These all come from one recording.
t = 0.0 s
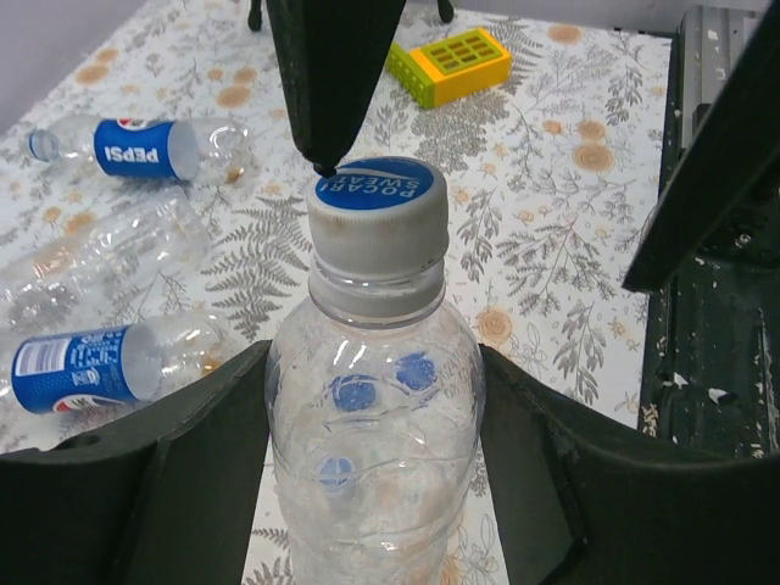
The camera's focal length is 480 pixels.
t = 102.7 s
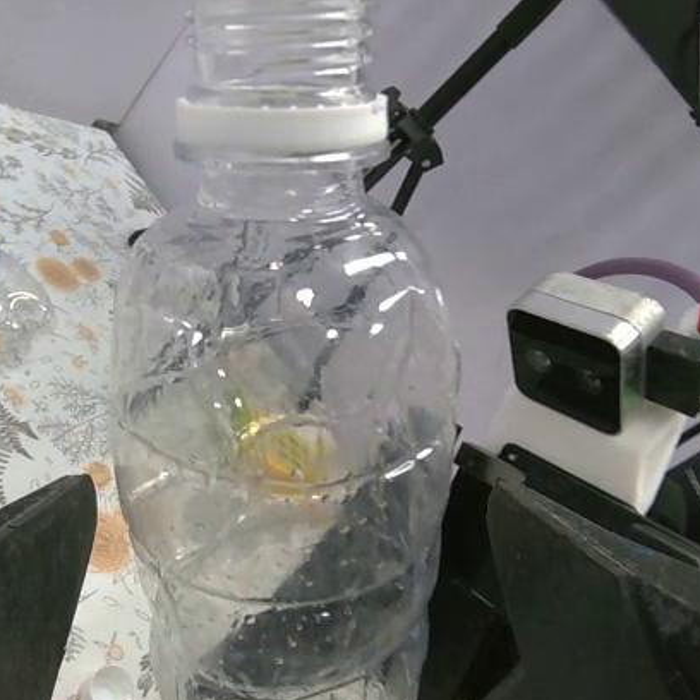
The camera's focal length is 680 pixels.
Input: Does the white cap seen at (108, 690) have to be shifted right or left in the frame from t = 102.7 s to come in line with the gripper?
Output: Right.
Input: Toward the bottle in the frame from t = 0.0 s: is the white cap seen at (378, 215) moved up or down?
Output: Down.
